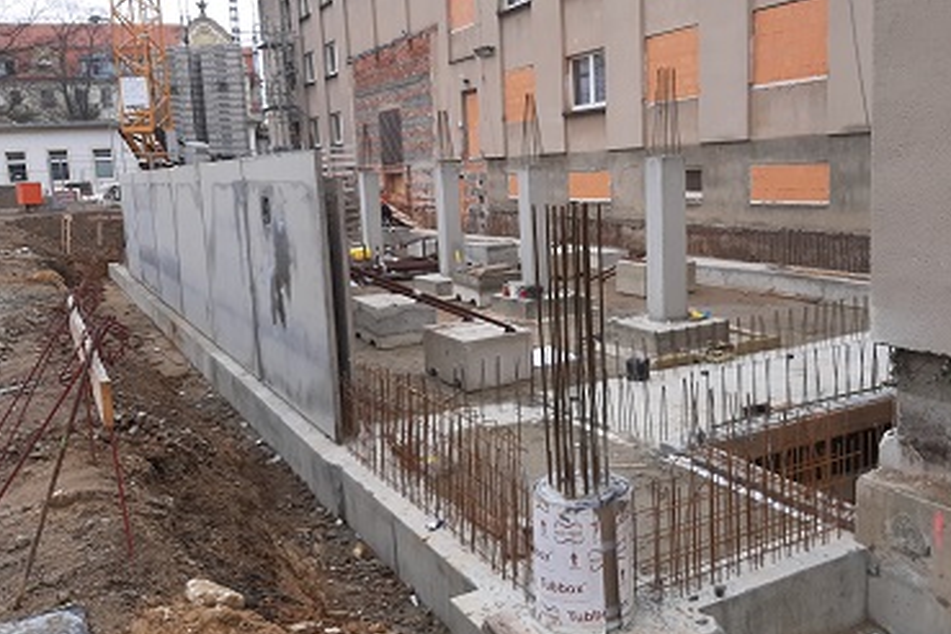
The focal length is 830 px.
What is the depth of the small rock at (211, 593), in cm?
336.9
